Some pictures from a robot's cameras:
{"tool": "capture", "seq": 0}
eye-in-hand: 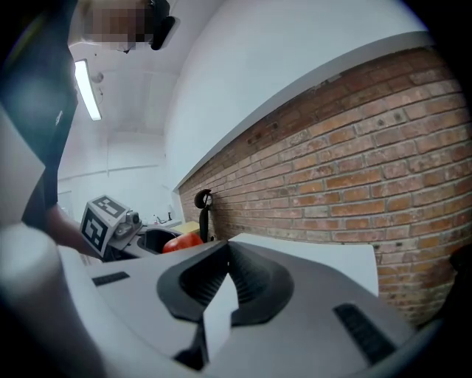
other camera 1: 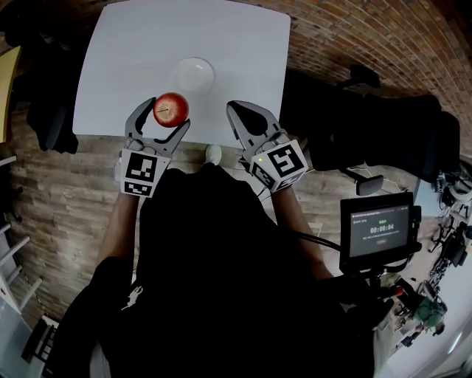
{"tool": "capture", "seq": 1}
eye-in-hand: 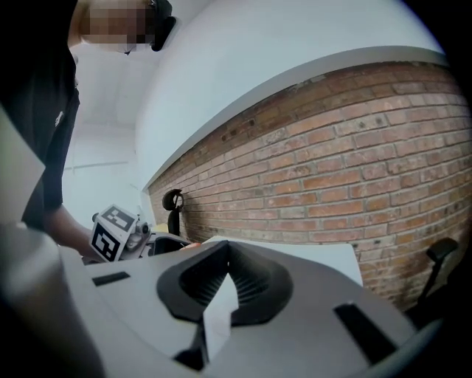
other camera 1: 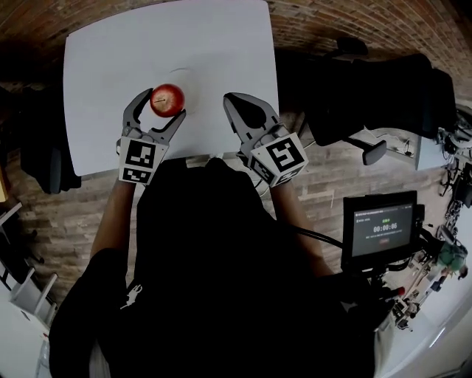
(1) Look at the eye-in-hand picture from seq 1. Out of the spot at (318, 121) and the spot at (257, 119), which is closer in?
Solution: The spot at (318, 121), by the look of it.
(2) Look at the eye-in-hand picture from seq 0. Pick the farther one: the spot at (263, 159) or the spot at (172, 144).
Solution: The spot at (172, 144) is more distant.
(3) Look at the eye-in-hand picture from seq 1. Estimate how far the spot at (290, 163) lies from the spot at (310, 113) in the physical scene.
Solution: Around 22.4 centimetres, point to point.
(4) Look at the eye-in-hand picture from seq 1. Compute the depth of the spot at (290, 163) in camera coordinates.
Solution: I'd estimate 43.3 centimetres.
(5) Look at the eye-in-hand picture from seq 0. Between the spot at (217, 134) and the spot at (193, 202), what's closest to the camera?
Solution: the spot at (217, 134)
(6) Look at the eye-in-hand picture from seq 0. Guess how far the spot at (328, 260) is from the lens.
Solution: It's about 29.2 centimetres away.
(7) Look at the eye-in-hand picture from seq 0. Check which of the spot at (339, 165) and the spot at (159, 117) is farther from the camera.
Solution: The spot at (159, 117), I'd say.
